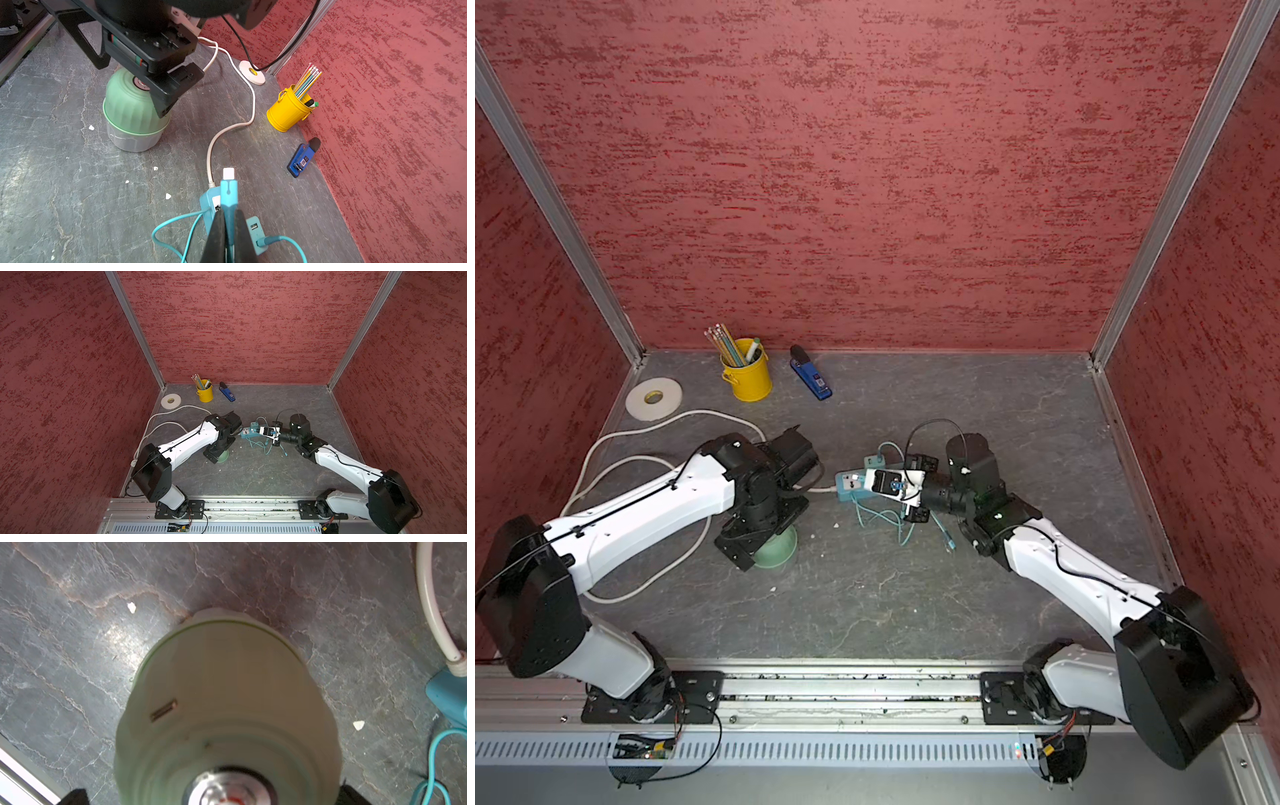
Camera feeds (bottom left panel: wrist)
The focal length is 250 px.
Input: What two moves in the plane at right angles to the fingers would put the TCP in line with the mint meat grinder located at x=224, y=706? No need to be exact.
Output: You'd go 0 cm to the right and 4 cm up.
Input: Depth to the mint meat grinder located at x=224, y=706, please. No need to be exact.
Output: It's about 7 cm away.
